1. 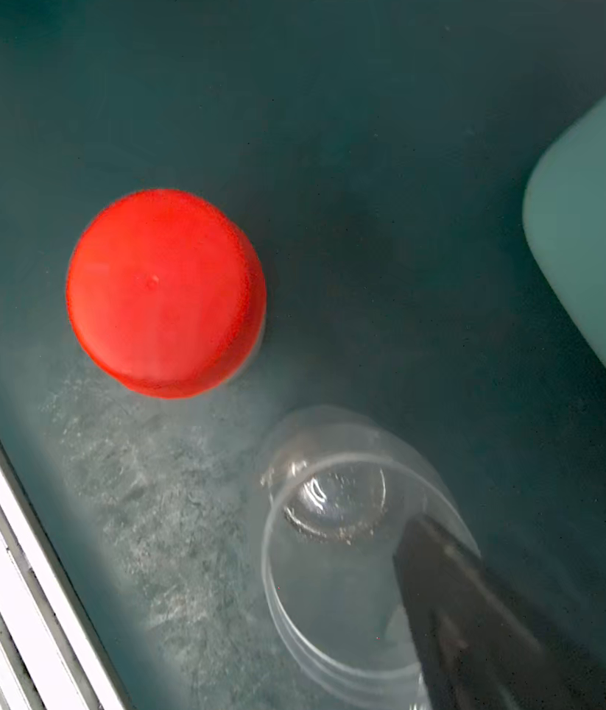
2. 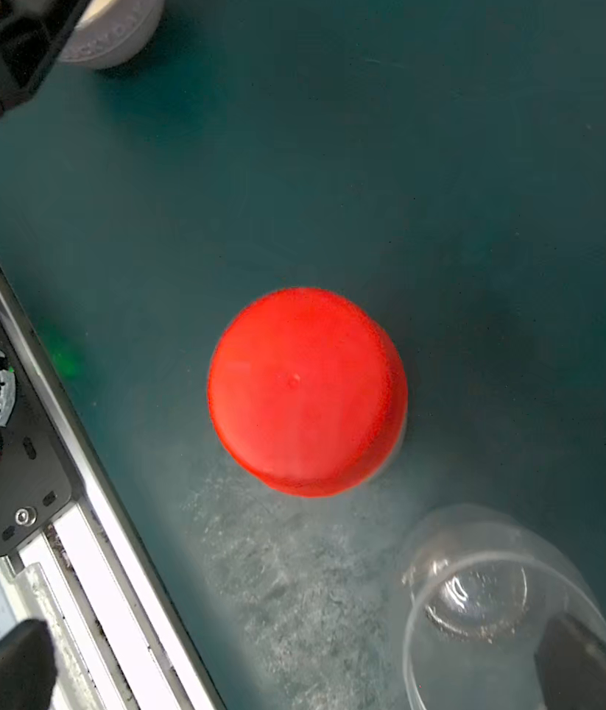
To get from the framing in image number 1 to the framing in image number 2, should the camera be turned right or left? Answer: left
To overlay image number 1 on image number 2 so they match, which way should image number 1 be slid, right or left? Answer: right
